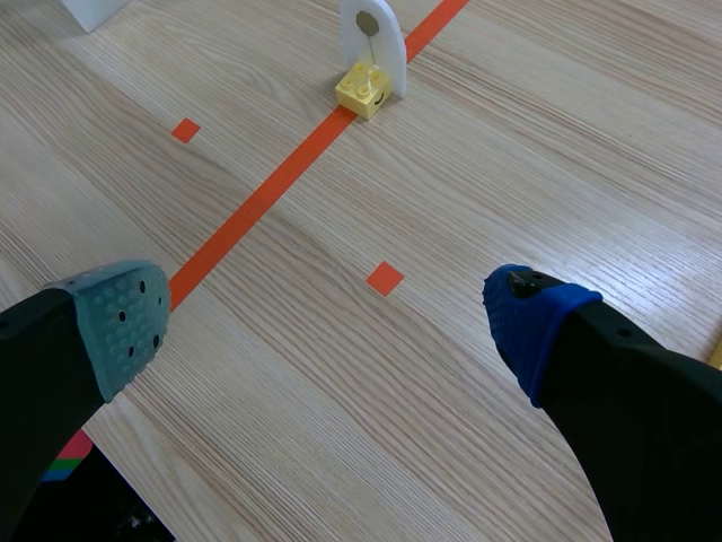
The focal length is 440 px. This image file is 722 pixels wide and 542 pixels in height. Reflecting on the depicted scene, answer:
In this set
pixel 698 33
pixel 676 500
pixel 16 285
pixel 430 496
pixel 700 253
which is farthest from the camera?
pixel 698 33

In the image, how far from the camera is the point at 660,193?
320 millimetres

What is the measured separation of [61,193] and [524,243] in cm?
37.7

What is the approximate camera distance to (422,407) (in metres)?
0.285

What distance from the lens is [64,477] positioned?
1.038 feet

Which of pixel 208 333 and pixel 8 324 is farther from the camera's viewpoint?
pixel 208 333

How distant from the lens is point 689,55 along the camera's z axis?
1.174 feet

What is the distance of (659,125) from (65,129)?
1.641ft

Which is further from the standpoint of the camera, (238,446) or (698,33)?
(698,33)

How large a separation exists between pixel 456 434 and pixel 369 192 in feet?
0.602

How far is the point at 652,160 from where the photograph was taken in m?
0.329

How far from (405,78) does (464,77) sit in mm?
57

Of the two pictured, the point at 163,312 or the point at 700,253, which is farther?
the point at 700,253

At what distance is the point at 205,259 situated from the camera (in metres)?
0.335

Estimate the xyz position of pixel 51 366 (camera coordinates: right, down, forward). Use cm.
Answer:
(-6.0, 1.8, 8.3)

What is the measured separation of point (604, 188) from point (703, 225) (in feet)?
0.233

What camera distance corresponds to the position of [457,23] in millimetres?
391

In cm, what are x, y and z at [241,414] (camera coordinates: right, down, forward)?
(-8.4, 9.7, 29.4)

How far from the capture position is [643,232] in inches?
12.26

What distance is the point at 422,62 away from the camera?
1.245ft

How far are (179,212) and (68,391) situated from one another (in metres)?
0.287

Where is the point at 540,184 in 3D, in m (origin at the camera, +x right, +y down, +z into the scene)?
(0.130, -0.064, 0.331)

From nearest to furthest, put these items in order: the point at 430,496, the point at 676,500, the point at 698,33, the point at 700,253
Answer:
1. the point at 676,500
2. the point at 430,496
3. the point at 700,253
4. the point at 698,33
